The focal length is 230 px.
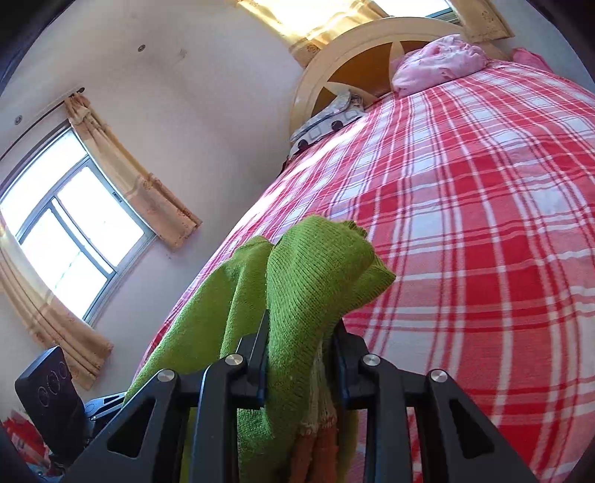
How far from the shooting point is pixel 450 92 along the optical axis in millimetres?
509

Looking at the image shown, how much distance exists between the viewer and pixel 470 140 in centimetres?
27.8

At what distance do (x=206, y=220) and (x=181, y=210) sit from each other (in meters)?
0.233

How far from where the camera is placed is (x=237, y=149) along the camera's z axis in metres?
2.069

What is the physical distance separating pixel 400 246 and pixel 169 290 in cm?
167.9

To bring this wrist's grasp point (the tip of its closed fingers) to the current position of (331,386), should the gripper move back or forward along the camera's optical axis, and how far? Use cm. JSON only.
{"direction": "back", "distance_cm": 4.9}

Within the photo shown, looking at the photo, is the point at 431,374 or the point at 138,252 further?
the point at 138,252

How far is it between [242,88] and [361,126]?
1.394 meters

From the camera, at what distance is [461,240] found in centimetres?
18.9

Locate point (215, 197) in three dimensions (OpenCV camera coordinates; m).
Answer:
(-0.719, -0.493, 1.813)

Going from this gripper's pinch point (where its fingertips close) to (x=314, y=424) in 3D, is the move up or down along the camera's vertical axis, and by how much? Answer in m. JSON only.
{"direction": "down", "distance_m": 0.030}

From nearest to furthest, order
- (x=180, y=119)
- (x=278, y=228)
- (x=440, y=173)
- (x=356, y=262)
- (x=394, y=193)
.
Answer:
(x=356, y=262)
(x=440, y=173)
(x=394, y=193)
(x=278, y=228)
(x=180, y=119)

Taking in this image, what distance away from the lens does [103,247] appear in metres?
1.273

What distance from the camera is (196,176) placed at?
1724mm

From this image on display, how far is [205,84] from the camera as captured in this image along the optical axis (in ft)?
5.390

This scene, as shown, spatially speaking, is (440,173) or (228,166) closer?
(440,173)

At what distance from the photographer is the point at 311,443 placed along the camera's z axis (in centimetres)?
6.9

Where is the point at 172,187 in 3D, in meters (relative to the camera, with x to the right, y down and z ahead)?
(-1.012, -0.539, 1.567)

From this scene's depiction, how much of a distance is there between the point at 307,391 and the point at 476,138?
0.442 m

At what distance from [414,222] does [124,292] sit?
5.732 ft

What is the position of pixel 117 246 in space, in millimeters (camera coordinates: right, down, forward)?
(-1411, -71, 1359)

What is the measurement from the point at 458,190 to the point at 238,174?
2067 millimetres

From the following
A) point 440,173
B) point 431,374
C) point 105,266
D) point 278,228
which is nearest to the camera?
point 431,374

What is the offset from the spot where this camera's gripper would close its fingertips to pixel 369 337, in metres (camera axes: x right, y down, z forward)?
(0.062, 0.038, 0.063)

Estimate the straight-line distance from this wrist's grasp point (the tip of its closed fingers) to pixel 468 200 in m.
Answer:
0.240

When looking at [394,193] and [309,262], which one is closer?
[309,262]

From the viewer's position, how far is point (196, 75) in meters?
1.574
